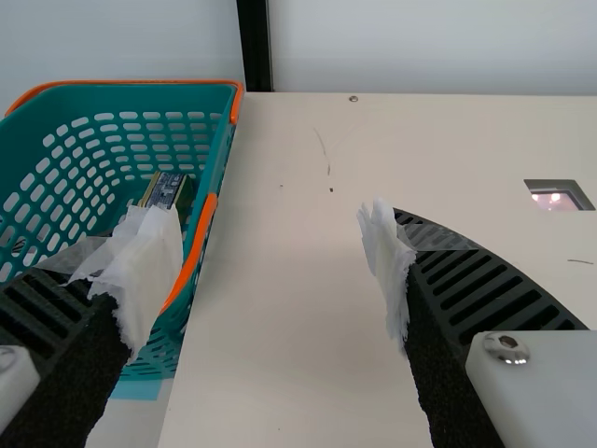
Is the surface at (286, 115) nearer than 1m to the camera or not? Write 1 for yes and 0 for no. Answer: 1
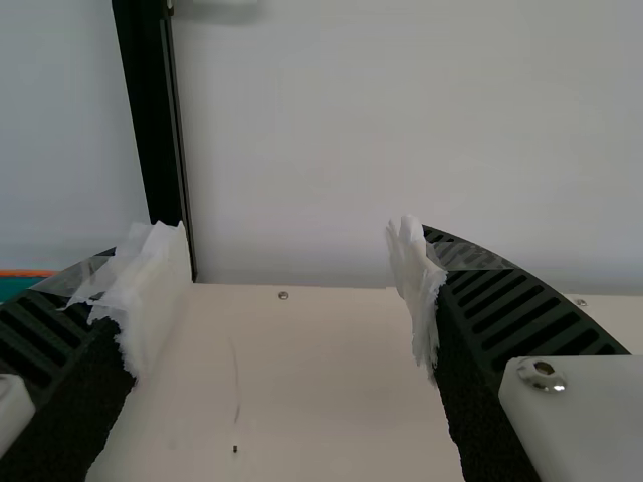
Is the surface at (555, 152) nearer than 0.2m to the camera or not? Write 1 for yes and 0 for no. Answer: 0
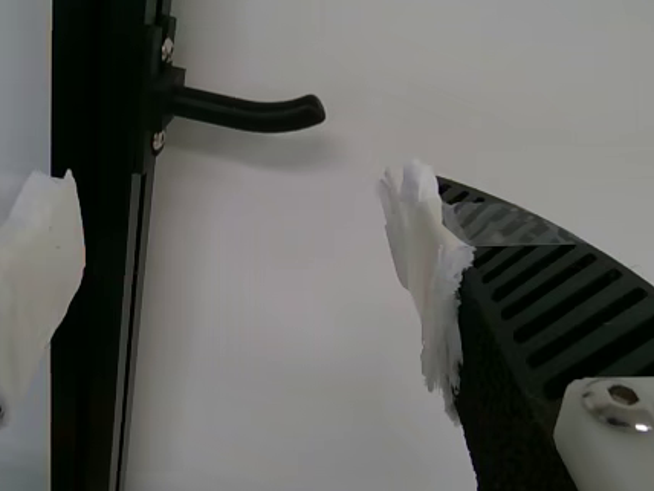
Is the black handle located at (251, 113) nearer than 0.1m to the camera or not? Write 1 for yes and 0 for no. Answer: 0
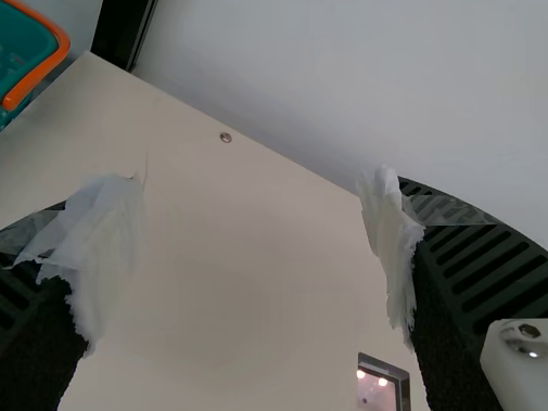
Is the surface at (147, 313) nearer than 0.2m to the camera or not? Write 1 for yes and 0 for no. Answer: 0
